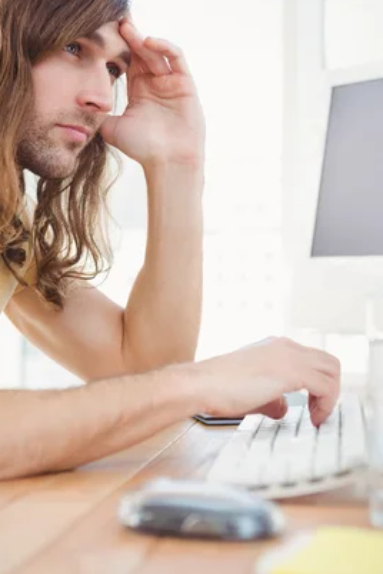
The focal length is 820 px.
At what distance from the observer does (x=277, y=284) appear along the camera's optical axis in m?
2.61

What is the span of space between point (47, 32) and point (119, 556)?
108 centimetres

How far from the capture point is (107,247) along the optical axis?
1.75 meters

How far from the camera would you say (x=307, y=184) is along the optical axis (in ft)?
5.06

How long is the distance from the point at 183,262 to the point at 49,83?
40 centimetres

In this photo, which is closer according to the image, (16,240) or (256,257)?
(16,240)

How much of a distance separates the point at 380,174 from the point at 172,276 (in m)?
0.40

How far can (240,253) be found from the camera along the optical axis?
2.66m

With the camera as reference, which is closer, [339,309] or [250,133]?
[339,309]

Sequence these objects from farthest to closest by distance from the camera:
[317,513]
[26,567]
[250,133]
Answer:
[250,133] → [317,513] → [26,567]

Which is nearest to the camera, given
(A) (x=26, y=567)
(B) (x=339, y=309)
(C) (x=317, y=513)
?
(A) (x=26, y=567)

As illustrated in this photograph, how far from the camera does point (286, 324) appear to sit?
219cm

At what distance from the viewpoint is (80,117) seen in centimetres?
146

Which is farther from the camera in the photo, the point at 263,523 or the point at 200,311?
the point at 200,311

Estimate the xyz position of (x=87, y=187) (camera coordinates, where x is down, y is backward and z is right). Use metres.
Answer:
(-0.21, -1.69, -0.21)

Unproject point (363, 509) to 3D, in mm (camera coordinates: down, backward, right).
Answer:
(177, -659, 137)

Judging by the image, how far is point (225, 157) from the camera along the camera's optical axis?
8.51 ft

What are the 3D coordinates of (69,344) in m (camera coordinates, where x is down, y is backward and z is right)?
(0.11, -1.50, -0.22)

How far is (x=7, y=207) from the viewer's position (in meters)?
1.36

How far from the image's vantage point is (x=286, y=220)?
97.1 inches

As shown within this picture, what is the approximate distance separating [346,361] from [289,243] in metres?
0.39

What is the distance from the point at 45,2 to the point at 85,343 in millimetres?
602

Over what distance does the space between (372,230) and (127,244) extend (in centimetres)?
153
